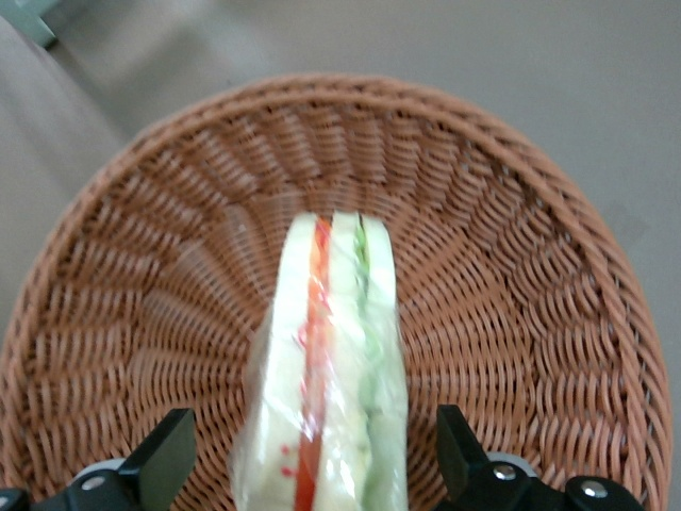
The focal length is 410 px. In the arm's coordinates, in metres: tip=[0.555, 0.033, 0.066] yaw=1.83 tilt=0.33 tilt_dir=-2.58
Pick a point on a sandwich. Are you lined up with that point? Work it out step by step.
Sandwich: at (335, 351)
Spot straight below the gripper: (313, 393)
Gap right in the image: about 0.012 m
Gap up in the image: about 0.019 m
Image right, in the arm's axes = (cos(yaw), sin(yaw)) = (cos(1.83), sin(1.83)) = (-0.256, 0.967)
Image up, in the arm's axes = (-sin(yaw), cos(yaw)) = (-0.967, -0.256)
Move = gap right * image right + gap up * image up = 0.012 * (-0.256, 0.967) + 0.019 * (-0.967, -0.256) = (-0.021, 0.007) m
Target = tip + move = (0.555, 0.033) + (-0.021, 0.007) = (0.534, 0.040) m
Length of the move = sqrt((-0.021)^2 + 0.007^2) = 0.022 m
Lined up (within 0.02 m)? 0.022 >= 0.02, so no
